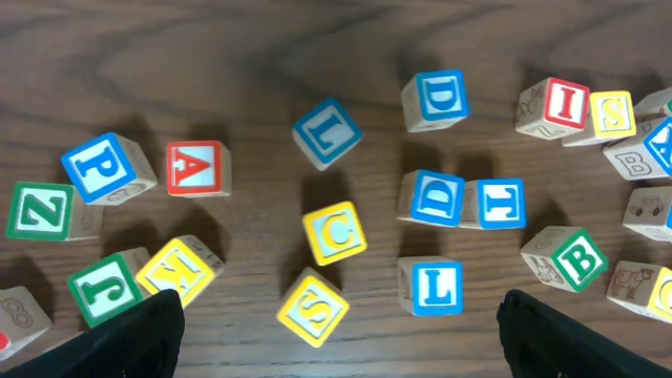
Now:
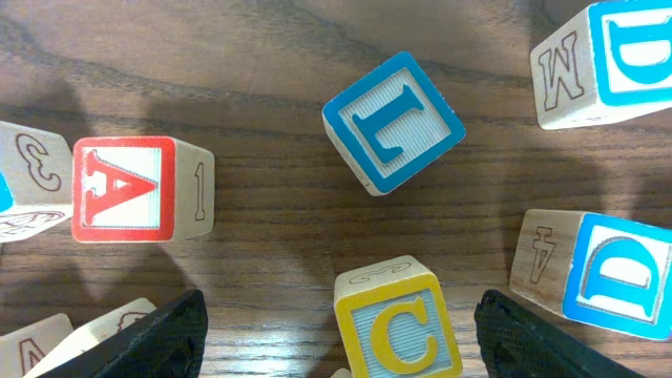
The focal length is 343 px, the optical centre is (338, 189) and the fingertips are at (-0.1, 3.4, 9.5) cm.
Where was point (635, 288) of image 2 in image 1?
[443, 203]
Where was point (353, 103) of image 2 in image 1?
[308, 121]
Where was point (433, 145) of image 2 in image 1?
[347, 141]
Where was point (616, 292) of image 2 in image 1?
[434, 206]
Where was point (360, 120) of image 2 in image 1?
[312, 129]
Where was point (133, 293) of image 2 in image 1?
[185, 233]
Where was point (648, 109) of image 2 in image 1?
[448, 121]
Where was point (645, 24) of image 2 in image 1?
[441, 82]
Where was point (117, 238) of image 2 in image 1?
[191, 192]
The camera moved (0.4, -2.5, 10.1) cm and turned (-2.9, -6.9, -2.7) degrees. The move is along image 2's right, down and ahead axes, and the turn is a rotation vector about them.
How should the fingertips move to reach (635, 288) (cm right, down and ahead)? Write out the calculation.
In image 1: (443, 203)
Lens distortion: small
Without the rotation = (443, 203) rotated by (2.9, 6.9, 2.7) degrees = (490, 192)
Parallax in x = 490 - 635 = -145 px
Pixels from centre = 490 - 338 = 152 px
Depth = (focal length · move right - pixels from centre · move ahead) / parallax = (343 · 0.4 - 152 · 10.1) / (-145) = (137.2 - 1535.2) / (-145) = -1398 / (-145) = 9.6 cm
Right of the camera = (x - centre x) · depth / focal length = (635 - 338) · 9.6 / 343 = 8.3 cm
Down from the camera = (y - centre y) · depth / focal length = (288 - 189) · 9.6 / 343 = 2.8 cm
Offset = (right, down, depth) - fingertips = (8.3, 2.8, 9.6) - (-0.1, 3.4, 9.5) = (8.4, -0.6, 0.1) cm
Would the fingertips close on that exact spot? no
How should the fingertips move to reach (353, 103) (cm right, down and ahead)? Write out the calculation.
In image 1: (308, 121)
Lens distortion: small
Without the rotation = (308, 121) rotated by (2.9, 6.9, 2.7) degrees = (353, 103)
Parallax in x = 353 - 353 = 0 px, too small to triangulate
Depth by eye ≈ 9.5 cm
Right of the camera = (x - centre x) · depth / focal length = (353 - 338) · 9.5 / 343 = 0.4 cm
Down from the camera = (y - centre y) · depth / focal length = (103 - 189) · 9.5 / 343 = -2.4 cm
Offset = (right, down, depth) - fingertips = (0.4, -2.4, 9.5) - (-0.1, 3.4, 9.5) = (0.5, -5.8, 0.0) cm
Would the fingertips close on that exact spot? no
